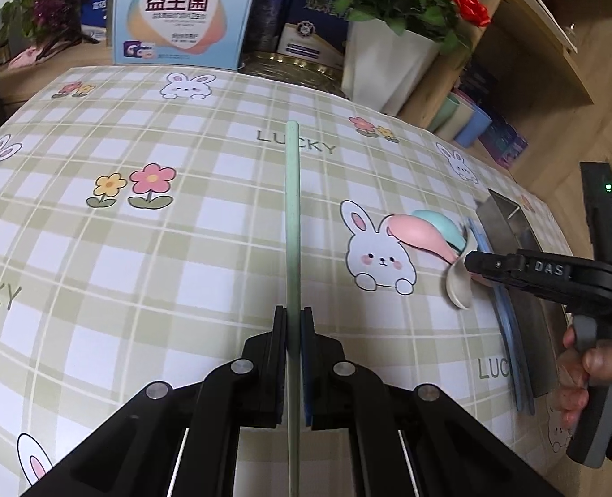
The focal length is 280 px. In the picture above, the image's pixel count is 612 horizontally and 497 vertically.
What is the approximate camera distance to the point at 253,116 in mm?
301

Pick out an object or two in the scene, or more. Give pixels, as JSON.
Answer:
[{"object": "printed box", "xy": [184, 12]}, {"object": "pale green chopstick", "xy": [293, 214]}]

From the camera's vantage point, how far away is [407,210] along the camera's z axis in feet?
0.94

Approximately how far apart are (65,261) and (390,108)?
53.5 centimetres

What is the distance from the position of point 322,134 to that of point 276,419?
31.7 cm

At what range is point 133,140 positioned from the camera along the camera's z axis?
223 millimetres

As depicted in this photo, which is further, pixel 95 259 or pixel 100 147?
pixel 100 147

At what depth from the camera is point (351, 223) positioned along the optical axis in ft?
0.80

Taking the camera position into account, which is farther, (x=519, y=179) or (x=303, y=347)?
(x=519, y=179)

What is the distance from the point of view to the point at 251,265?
19.1cm

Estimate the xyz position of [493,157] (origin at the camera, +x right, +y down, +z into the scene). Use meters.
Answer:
(0.547, -0.257, 0.633)

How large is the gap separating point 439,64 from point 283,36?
1.231 feet

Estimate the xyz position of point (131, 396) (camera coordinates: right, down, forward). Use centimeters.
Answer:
(-9.7, 8.5, 11.6)

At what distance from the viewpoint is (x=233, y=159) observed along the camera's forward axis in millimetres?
247

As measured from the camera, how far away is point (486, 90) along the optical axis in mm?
607

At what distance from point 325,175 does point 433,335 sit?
0.18m

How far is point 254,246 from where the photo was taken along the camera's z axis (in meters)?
0.20
